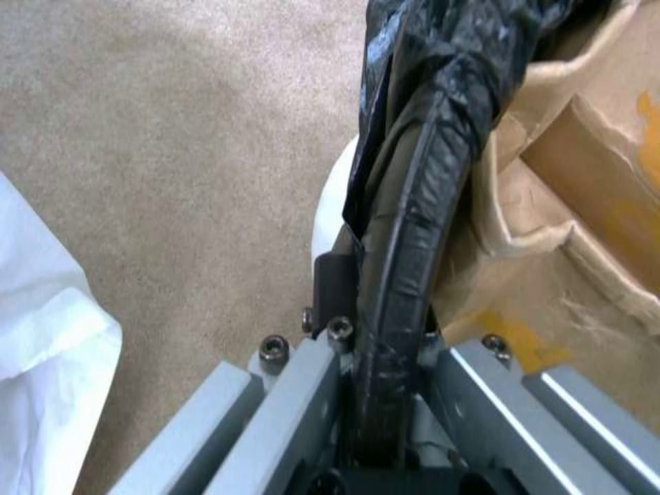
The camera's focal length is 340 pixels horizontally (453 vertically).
the spot at (199,429) or the spot at (240,127) in front:
spot at (199,429)
depth margin the spot at (96,308) over the spot at (486,364) (cm):
17
the spot at (190,207) distance from lens (cm):
52
straight-line distance the spot at (199,429) to the spot at (190,207) (cm):
49
camera depth of the spot at (59,257) (cm):
23
